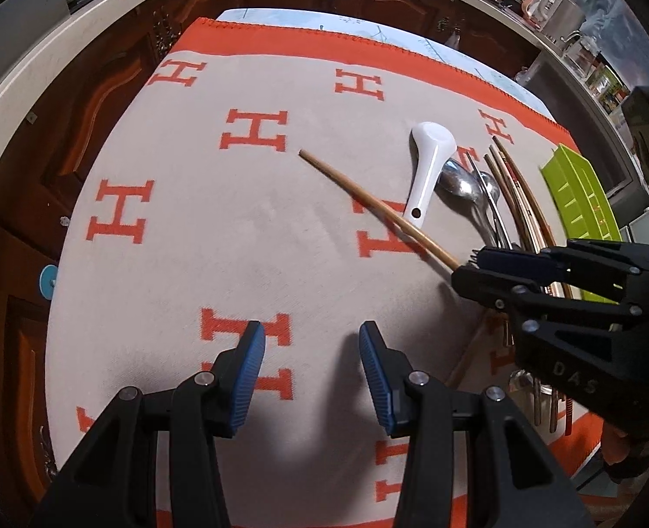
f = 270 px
What's the range from the camera to the spot at pixel (316,149) (centimeters)? 17.3
I'd like the distance from the camera to the spot at pixel (304,105). [centimeters] 18.6
Calculate the distance from the spot at pixel (491,327) to the spot at pixel (304,105). [centimeters] 21.7
Which sits in front relative to the camera, the spot at pixel (249,369) or the spot at pixel (299,274)? spot at pixel (249,369)
Quick one: how much further out is the spot at pixel (491,327) than the spot at pixel (204,269) (centimeters)? 2.1
Distance of the spot at pixel (180,355) from the lens (centimeters)? 11.7
